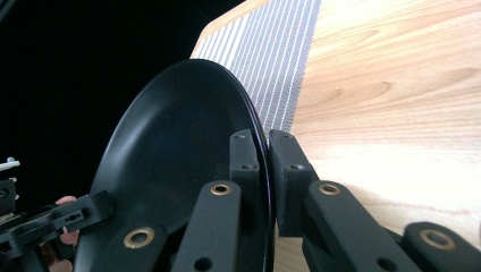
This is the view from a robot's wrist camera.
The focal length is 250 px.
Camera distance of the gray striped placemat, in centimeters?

34.8 centimeters.

